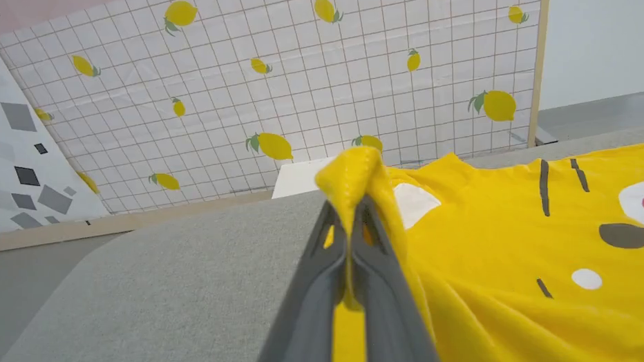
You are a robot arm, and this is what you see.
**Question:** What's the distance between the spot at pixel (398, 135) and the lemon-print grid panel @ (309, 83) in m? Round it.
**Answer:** approximately 0.27 meters

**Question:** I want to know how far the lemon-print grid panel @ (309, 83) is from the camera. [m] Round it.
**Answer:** approximately 0.83 meters

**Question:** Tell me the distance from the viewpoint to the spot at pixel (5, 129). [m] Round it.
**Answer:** approximately 0.92 meters

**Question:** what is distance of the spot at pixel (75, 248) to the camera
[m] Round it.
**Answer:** approximately 1.14 meters

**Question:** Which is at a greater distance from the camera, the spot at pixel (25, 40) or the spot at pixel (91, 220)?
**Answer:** the spot at pixel (91, 220)

